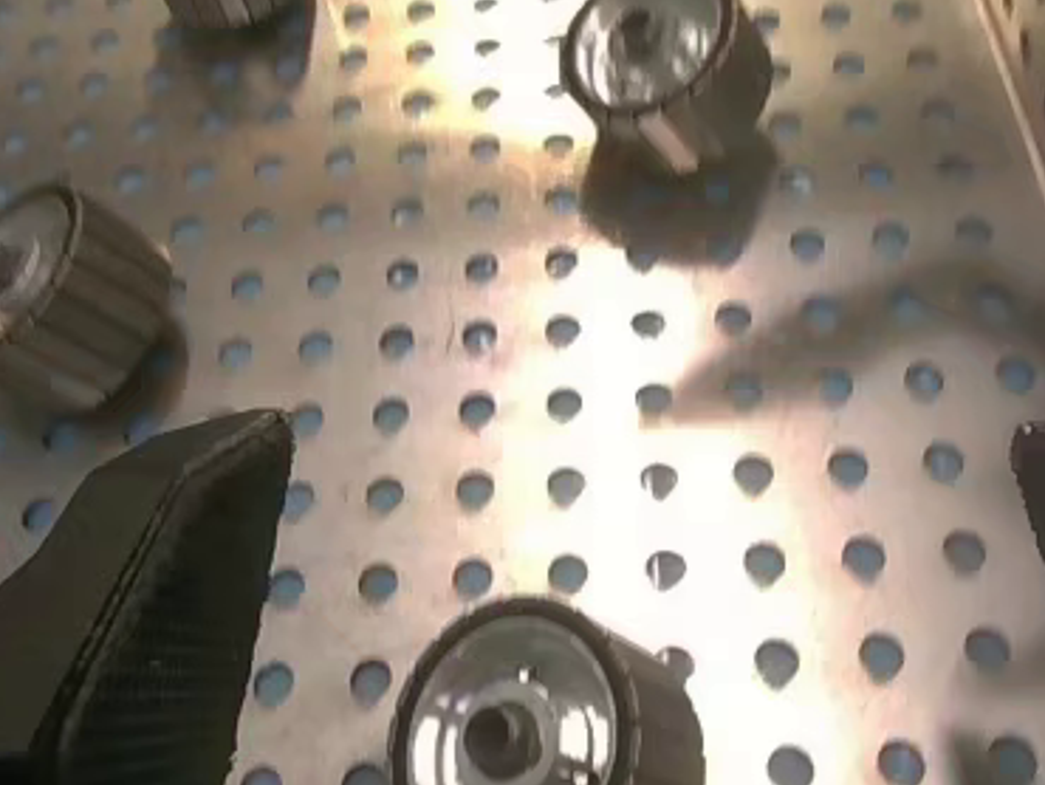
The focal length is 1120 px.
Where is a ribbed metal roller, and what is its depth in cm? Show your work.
Location: (55, 312)
Edge pixels: (8, 388), (109, 212)
Size in the image = √((109 − 8)² + (388 − 212)²) = 203 px
True size ≈ 3.4 cm
Distance from the camera = focal length × true size / size in the image = 1120 × 3.4 / 203 = 18.8 cm
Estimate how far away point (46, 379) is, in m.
0.189
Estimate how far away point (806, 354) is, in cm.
18.3
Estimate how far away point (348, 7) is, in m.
0.252
